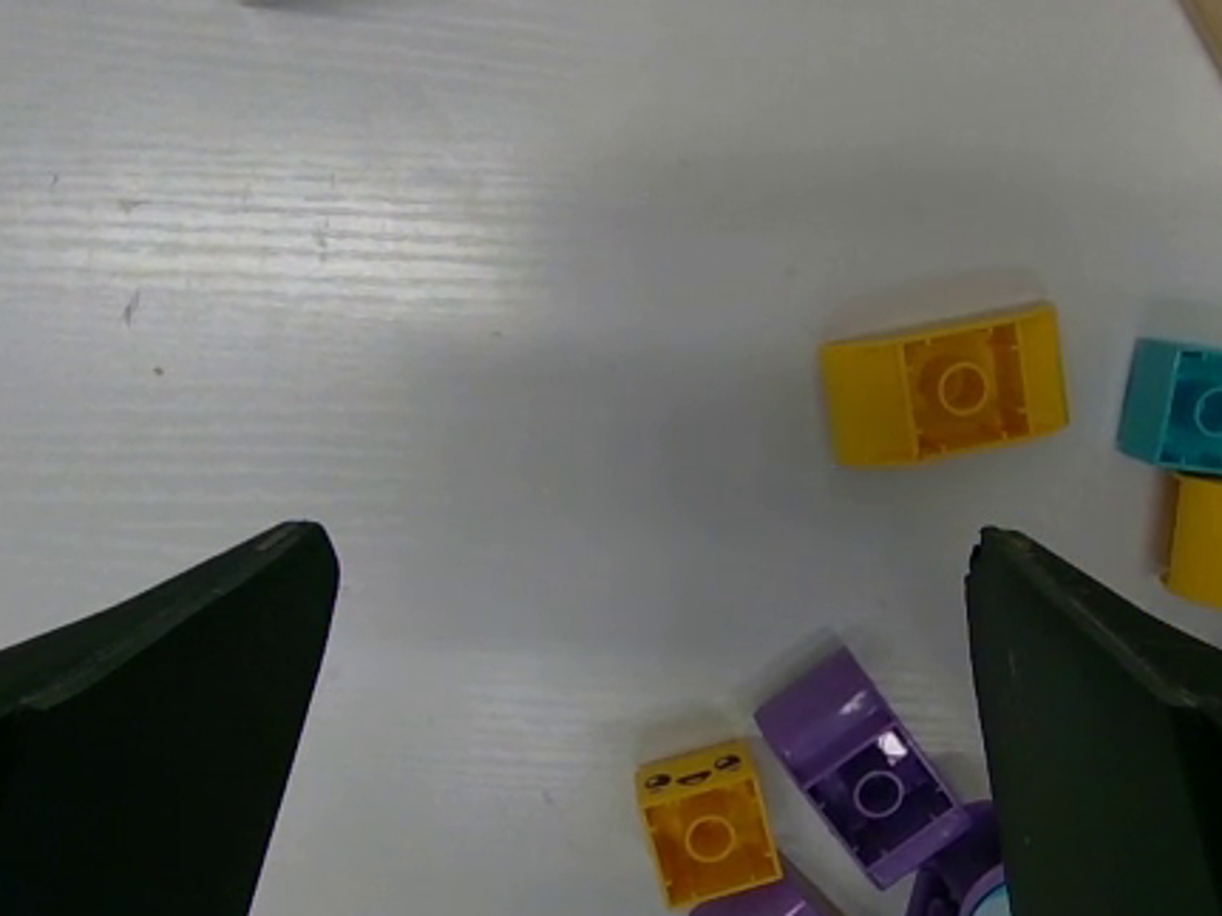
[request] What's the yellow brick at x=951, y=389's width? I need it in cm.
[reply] 3.2 centimetres
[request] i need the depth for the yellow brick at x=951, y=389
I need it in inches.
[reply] 11.0 inches
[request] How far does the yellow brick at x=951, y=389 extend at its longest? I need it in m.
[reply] 0.059 metres
